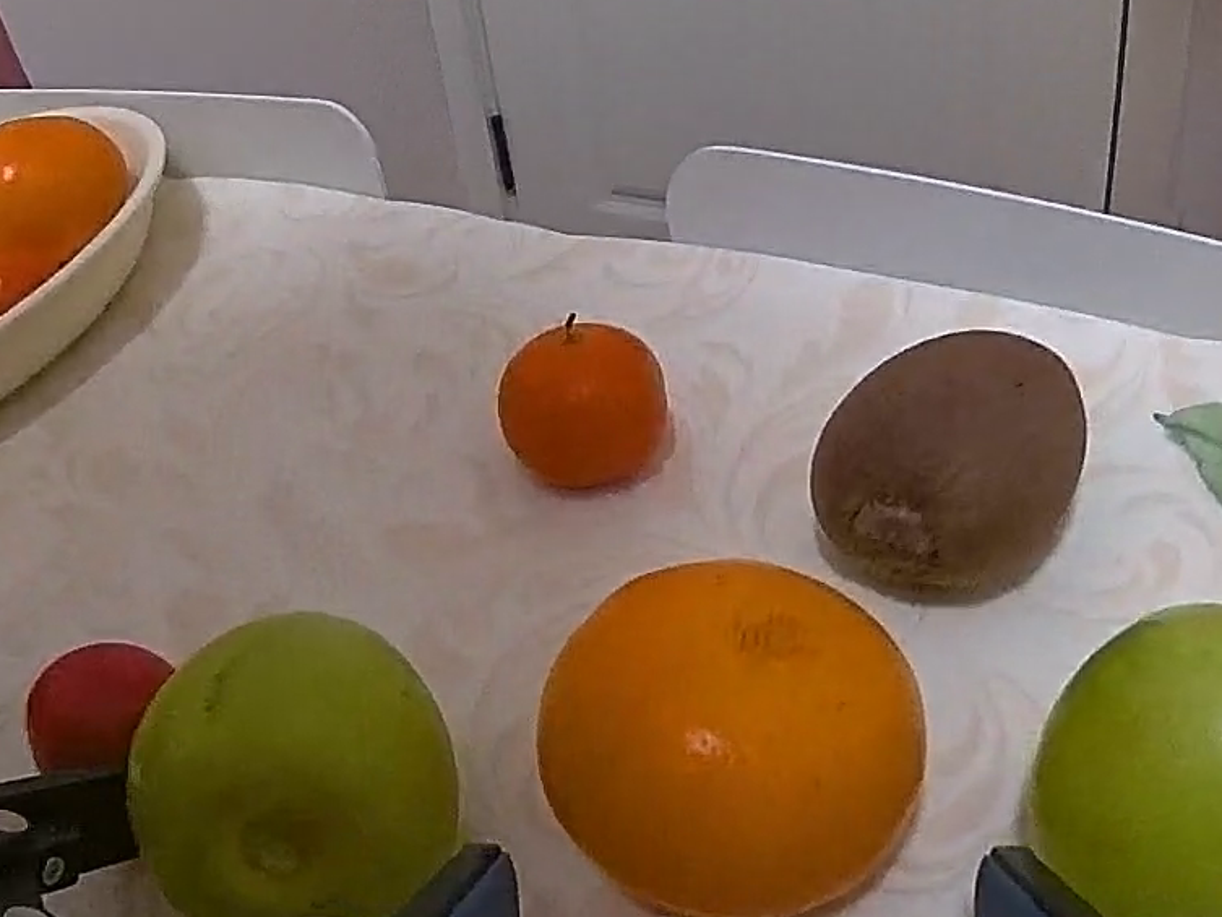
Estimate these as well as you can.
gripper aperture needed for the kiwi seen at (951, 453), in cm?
My estimate is 5.1 centimeters.
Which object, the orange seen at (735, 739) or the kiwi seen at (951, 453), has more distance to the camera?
The kiwi is further.
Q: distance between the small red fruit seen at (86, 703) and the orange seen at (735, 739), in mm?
123 millimeters or so.
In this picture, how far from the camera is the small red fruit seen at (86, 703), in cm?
The depth is 19.7 centimeters.
